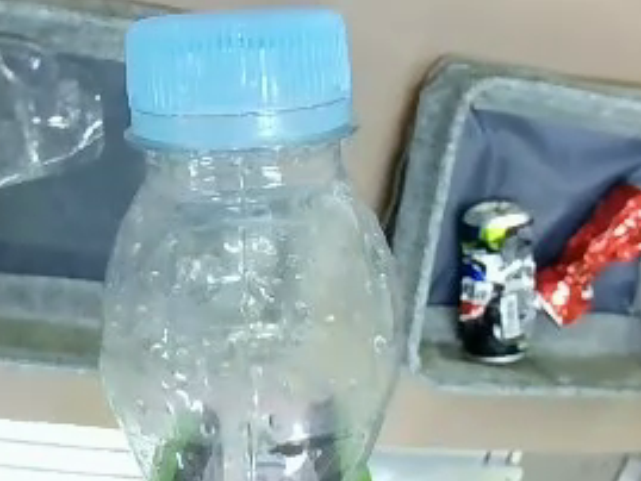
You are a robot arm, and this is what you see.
> Edge to edge, how wide is the blue cap? (Unit: centimeters)
Measured across, the blue cap comes to 1.6 centimeters.
> how long the blue cap in real life
(Unit: centimeters)
In the real world, the longest dimension of the blue cap is about 2.9 centimeters.
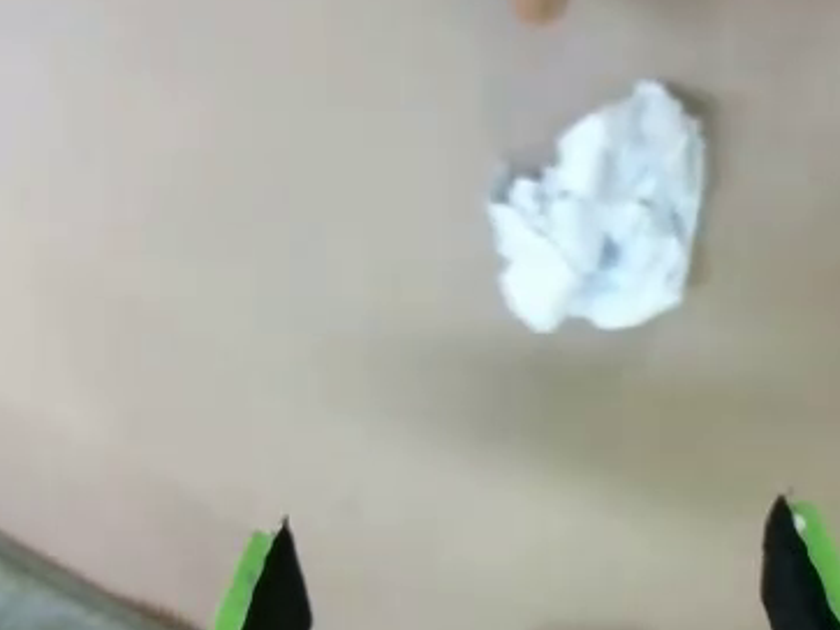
> Edge to edge, how wide is the white paper wad? (Unit: centimeters)
Measured across, the white paper wad comes to 5.4 centimeters.
